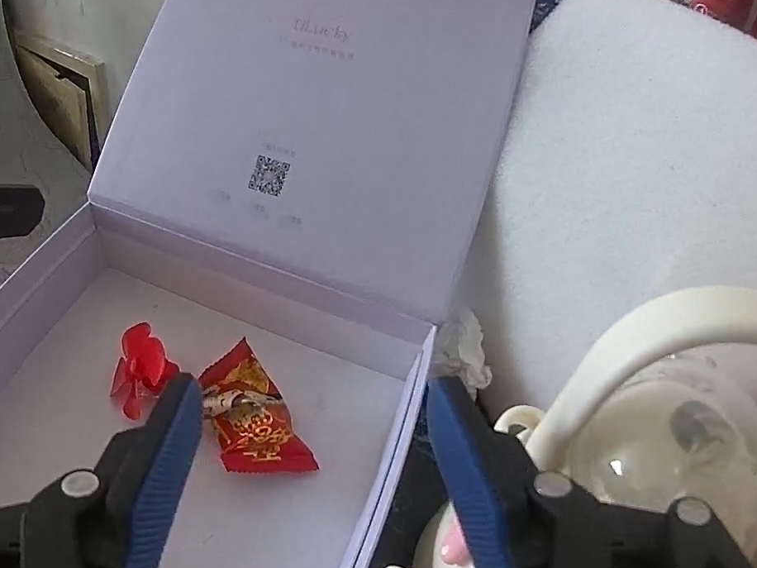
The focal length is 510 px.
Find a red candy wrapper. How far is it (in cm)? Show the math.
Position in the image: (245, 408)
Opposite edges: (217, 437), (283, 402)
Size in the image = sqrt((283 - 217)^2 + (437 - 402)^2) = 75 px
Physical size: about 3.7 cm
Distance from the camera = focal length * physical size / size in the image = 510 * 3.7 / 75 = 25.2 cm
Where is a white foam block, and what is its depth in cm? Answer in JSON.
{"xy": [672, 154], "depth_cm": 17.0}
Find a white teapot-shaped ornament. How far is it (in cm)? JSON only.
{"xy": [681, 430], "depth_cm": 10.7}
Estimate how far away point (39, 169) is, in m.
0.791
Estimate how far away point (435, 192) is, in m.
0.254
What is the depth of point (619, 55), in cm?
19.9
